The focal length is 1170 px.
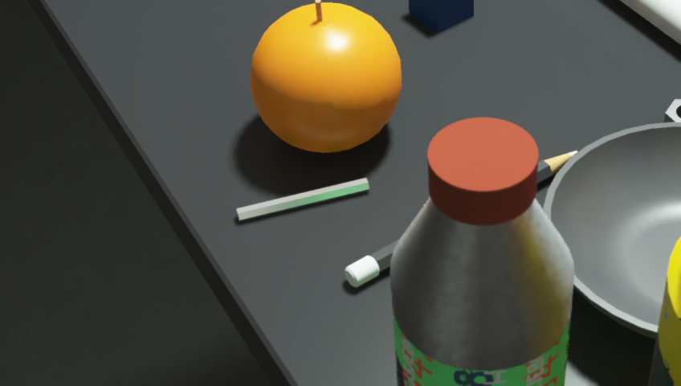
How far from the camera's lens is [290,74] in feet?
1.670

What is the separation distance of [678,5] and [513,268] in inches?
11.70

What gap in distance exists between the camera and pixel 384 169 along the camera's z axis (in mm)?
540

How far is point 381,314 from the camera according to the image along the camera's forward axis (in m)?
0.477

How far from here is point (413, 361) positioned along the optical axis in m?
0.356

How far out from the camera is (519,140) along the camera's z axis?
322 millimetres

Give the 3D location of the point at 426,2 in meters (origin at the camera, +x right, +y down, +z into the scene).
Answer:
(0.044, -0.098, 0.607)

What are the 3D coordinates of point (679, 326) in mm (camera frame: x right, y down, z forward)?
(93, 37, 321)

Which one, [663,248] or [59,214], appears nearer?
[663,248]

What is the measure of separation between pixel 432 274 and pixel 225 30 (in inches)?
12.88

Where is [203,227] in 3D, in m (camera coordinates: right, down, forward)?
(-0.061, 0.015, 0.521)

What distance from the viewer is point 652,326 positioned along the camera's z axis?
0.425 m

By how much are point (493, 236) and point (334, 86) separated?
0.198m

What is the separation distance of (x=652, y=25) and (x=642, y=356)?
0.712 ft

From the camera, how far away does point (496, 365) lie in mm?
340

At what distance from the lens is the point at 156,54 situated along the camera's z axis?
2.026 ft

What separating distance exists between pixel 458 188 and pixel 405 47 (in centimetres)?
30.4

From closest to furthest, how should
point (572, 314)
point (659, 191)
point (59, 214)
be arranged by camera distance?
1. point (572, 314)
2. point (659, 191)
3. point (59, 214)

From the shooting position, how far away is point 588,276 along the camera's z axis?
469 mm

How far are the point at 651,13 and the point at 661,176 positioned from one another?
11.8cm

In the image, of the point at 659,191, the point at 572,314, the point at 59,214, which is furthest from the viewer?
the point at 59,214

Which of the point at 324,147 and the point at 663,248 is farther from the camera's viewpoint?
the point at 324,147

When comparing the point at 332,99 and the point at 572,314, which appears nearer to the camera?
the point at 572,314
